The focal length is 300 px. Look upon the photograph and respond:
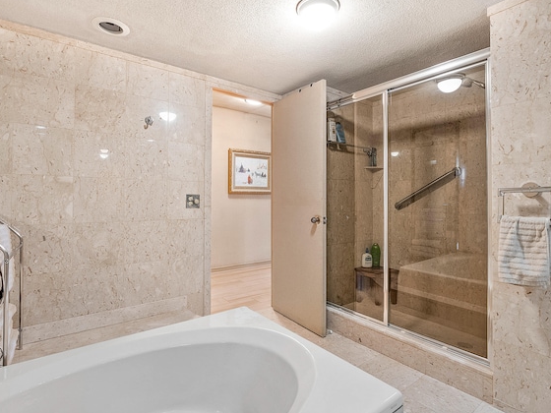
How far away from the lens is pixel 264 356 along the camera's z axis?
127 centimetres

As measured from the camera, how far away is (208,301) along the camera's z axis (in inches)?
101

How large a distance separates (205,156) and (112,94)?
81cm

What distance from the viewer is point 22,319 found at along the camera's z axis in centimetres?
183

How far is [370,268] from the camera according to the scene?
8.96 ft

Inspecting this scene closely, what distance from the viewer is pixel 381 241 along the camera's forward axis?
2.64 meters

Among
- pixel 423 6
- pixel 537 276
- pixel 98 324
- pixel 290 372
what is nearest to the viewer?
pixel 290 372

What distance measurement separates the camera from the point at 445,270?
2.50m

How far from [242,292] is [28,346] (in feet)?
6.63

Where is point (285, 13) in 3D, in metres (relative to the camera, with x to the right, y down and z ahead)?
(0.06, -1.11, 1.69)

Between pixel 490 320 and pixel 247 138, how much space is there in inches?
149

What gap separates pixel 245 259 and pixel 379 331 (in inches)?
109

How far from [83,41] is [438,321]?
3.33 metres

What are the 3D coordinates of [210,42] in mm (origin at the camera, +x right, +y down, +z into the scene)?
(-452, -1129, 2021)

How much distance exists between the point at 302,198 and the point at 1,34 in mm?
2302

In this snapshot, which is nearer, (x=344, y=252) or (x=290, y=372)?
(x=290, y=372)

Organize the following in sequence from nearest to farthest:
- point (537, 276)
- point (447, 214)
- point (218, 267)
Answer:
point (537, 276) < point (447, 214) < point (218, 267)

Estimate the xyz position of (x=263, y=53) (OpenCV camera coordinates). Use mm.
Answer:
(-93, -1130, 2175)

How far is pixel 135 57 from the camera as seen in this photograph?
2215 millimetres

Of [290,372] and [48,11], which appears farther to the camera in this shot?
[48,11]

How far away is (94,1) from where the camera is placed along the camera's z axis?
159 centimetres

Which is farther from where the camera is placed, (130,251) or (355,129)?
(355,129)

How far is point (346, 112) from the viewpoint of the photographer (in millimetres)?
2654
